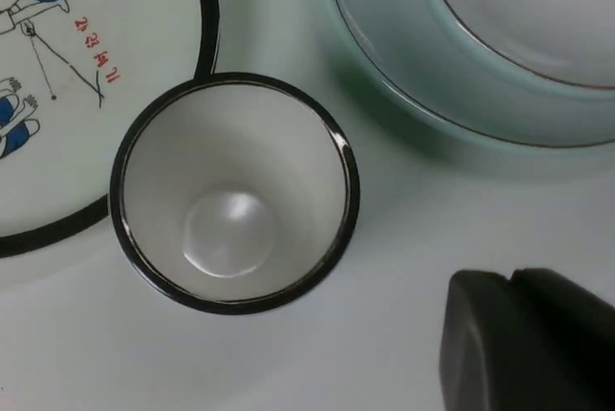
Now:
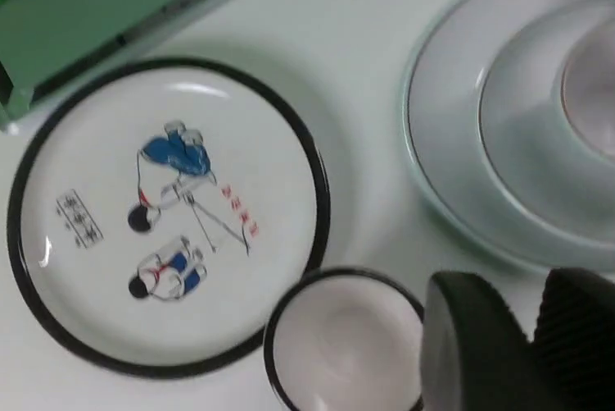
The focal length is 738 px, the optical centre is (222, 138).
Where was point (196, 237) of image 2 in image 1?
[32, 80]
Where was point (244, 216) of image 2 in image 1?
[101, 58]
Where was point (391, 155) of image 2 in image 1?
[300, 4]
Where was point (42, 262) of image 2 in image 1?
out of view
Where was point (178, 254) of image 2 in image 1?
[3, 101]
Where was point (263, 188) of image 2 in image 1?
[131, 24]
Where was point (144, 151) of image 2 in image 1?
out of view
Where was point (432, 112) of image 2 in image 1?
out of view
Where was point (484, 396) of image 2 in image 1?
on the gripper
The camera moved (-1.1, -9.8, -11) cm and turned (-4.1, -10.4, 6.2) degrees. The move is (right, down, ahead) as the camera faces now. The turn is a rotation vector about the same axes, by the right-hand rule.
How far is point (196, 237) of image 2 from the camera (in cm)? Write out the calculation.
In image 1: (32, 80)
Lens distortion: small
With the camera's turn undone = (32, 80) rotated by (4.1, 10.4, -6.2) degrees = (161, 42)
Disparity in y = 42 − 237 = -195 px
Pixels from centre = 42 − 138 = -96 px
Depth = (focal length × move down − pixels from centre × move ahead) / disparity = (738 × (-9.8) − (-96) × (-11)) / (-195) = (-7232.4 − 1056) / (-195) = -8288.4 / (-195) = 42.5 cm
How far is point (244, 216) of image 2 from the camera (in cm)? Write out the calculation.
In image 1: (101, 58)
Lens distortion: small
With the camera's turn undone = (101, 58) rotated by (4.1, 10.4, -6.2) degrees = (225, 12)
Disparity in y = 12 − 216 = -204 px
Pixels from centre = 12 − 138 = -126 px
Depth = (focal length × move down − pixels from centre × move ahead) / disparity = (738 × (-9.8) − (-126) × (-11)) / (-204) = (-7232.4 − 1386) / (-204) = -8618.4 / (-204) = 42.2 cm
